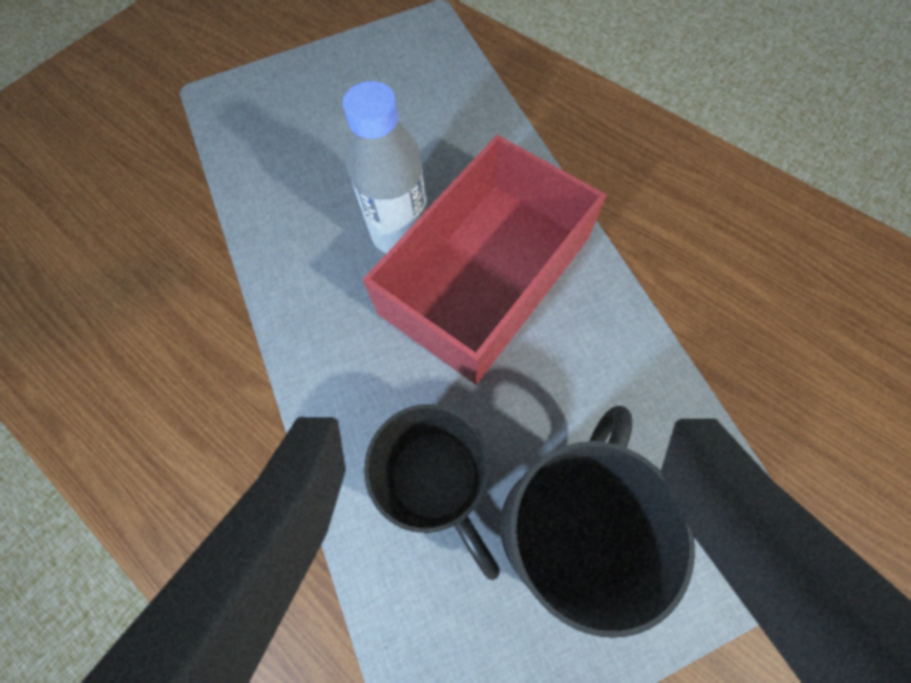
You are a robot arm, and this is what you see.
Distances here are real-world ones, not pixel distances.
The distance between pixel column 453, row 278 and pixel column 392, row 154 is 5 in.
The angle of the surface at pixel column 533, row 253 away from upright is 90°.
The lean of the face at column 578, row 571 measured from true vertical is 90°.
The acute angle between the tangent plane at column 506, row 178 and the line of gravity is 0°.
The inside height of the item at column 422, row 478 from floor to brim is 2 in.
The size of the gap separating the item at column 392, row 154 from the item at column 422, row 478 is 5 in.
